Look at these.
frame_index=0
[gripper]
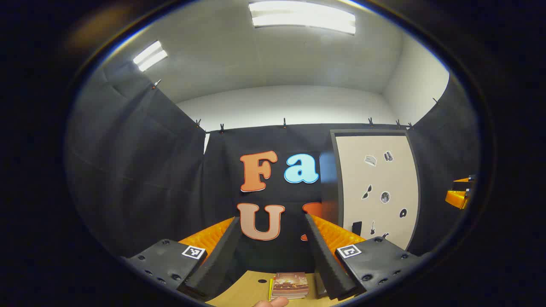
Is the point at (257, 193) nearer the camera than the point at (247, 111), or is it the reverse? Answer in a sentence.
Of the point at (257, 193) and the point at (247, 111), the one in front from the camera's view is the point at (257, 193).
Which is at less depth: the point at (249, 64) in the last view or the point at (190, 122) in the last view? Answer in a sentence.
Depth-wise, of the point at (249, 64) in the last view and the point at (190, 122) in the last view, the nearer is the point at (190, 122) in the last view.
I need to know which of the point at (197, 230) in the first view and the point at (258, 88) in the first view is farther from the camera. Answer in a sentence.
Comparing how far the point at (197, 230) in the first view and the point at (258, 88) in the first view are from the camera, the farther is the point at (258, 88) in the first view.
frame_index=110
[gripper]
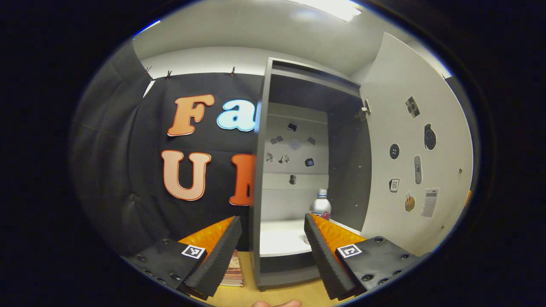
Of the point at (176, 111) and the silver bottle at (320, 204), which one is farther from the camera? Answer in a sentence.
Of the silver bottle at (320, 204) and the point at (176, 111), the more remote from the camera is the point at (176, 111).
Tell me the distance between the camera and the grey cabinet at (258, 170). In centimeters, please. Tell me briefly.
The grey cabinet at (258, 170) sits 28.7 centimeters from the camera.
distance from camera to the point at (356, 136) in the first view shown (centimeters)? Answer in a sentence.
From where the picture was taken, the point at (356, 136) in the first view shown is about 44.1 centimeters away.
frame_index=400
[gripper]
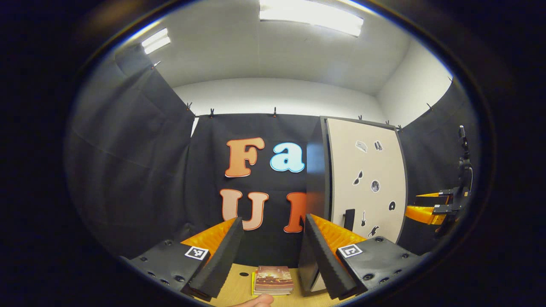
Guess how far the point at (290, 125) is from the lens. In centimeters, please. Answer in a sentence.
The picture puts the point at (290, 125) at a depth of 97.5 centimeters.
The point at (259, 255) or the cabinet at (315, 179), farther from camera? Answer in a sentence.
Of the point at (259, 255) and the cabinet at (315, 179), the camera is farther from the point at (259, 255).
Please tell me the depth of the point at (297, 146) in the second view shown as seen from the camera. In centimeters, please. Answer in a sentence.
The camera sees the point at (297, 146) in the second view shown at a depth of 60.5 centimeters.
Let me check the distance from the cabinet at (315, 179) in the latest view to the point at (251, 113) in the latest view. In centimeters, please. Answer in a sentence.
The segment joining the cabinet at (315, 179) in the latest view and the point at (251, 113) in the latest view has a length of 81.0 centimeters.
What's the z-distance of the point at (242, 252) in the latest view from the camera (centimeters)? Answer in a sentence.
The camera's distance to the point at (242, 252) in the latest view comes out to 65.3 centimeters.
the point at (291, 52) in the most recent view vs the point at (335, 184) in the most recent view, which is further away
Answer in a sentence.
Between the point at (291, 52) in the most recent view and the point at (335, 184) in the most recent view, the object deeper in the scene is the point at (291, 52) in the most recent view.
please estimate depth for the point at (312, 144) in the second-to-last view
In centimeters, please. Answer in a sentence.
The estimated depth of the point at (312, 144) in the second-to-last view from the camera is 61.9 centimeters.
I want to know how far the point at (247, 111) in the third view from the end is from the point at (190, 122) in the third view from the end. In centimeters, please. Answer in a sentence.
The Euclidean distance from the point at (247, 111) in the third view from the end to the point at (190, 122) in the third view from the end measures 116.5 centimeters.
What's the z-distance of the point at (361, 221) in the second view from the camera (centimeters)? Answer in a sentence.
The camera sees the point at (361, 221) in the second view at a depth of 33.1 centimeters.
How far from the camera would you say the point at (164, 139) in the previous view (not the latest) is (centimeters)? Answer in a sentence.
The picture puts the point at (164, 139) in the previous view (not the latest) at a depth of 61.6 centimeters.
